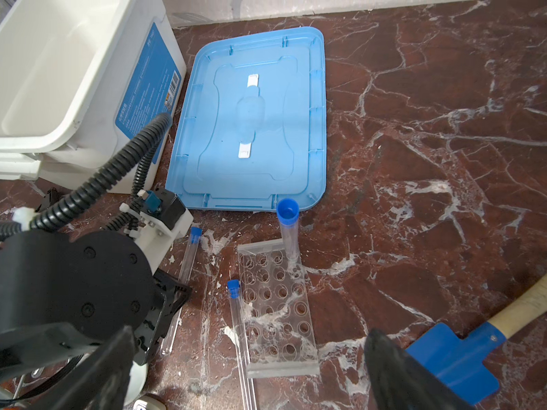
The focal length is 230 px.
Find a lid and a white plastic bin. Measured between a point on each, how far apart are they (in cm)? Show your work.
Lid: pixel (251, 141), depth ≈ 37.6 cm
White plastic bin: pixel (29, 117), depth ≈ 37.9 cm
Difference across the image ≈ 36.4 cm
Depth difference = 37.9 − 37.6 = 0.3 cm
Total distance = √(difference across the image² + depth difference²) = √(36.4² + 0.3²) = 36.4 cm
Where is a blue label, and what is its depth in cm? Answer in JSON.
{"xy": [150, 94], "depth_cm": 36.6}
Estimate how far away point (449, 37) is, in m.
0.36
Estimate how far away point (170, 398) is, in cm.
28.2
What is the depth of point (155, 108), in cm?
38.0
